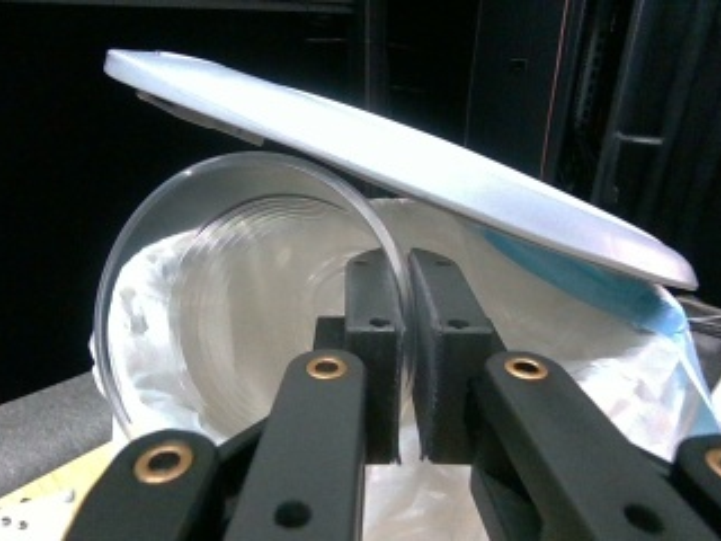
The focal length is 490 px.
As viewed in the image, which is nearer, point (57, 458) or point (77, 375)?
point (57, 458)

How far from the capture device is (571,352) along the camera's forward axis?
0.604ft

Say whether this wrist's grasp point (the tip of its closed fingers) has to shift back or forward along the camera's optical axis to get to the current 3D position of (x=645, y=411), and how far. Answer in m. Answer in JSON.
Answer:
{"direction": "forward", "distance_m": 0.034}

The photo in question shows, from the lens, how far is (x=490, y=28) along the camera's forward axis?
4.545 ft

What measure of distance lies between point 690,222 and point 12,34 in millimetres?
1995

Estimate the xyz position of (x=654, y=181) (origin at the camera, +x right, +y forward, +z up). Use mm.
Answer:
(1029, 1731, 312)

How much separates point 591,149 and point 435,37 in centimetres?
58.7

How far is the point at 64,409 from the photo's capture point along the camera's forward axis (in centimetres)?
126.1

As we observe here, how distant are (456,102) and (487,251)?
4.542 ft

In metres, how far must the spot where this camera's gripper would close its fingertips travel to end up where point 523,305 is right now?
0.123

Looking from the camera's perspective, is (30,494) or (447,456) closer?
(447,456)

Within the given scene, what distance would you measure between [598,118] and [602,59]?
0.164 metres

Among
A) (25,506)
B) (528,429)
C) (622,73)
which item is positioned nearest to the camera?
(528,429)

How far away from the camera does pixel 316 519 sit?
4.8 cm

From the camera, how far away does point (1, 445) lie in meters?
1.139

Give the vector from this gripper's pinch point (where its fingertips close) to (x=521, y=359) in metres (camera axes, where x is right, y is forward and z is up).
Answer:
(0.018, -0.038, -0.007)

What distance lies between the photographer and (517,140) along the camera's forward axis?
1.422 meters

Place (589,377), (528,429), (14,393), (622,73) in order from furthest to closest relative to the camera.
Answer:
(622,73) → (14,393) → (589,377) → (528,429)

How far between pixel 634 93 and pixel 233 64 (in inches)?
43.32

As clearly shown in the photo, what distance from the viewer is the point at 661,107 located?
160.0 centimetres

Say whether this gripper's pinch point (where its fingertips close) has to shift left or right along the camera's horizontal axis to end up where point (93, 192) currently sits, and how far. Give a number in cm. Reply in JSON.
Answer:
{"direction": "left", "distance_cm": 62.3}

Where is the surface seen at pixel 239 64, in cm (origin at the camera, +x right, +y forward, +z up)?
(-29.5, 118.9, 50.5)

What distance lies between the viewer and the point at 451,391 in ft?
0.263

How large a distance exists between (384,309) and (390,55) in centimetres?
141.8

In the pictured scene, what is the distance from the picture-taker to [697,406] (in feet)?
0.513

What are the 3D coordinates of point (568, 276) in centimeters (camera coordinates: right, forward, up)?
(8.8, 20.8, -0.2)

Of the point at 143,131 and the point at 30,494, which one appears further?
the point at 143,131
